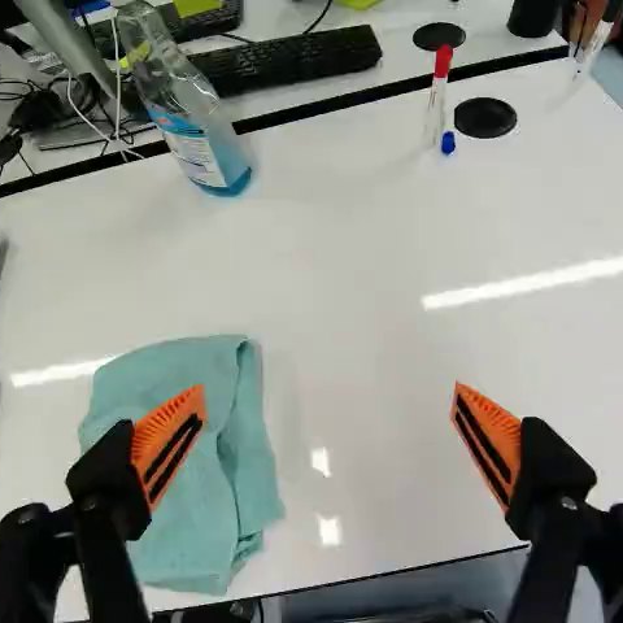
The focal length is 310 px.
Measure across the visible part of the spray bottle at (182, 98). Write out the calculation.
Real span: about 7.9 cm
Edges: (151, 117), (208, 83)
Apparent span = sqrt((208 - 151)^2 + (117 - 83)^2) = 66 px
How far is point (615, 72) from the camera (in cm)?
144.4
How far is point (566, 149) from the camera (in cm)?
40.9
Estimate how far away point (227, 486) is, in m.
0.265
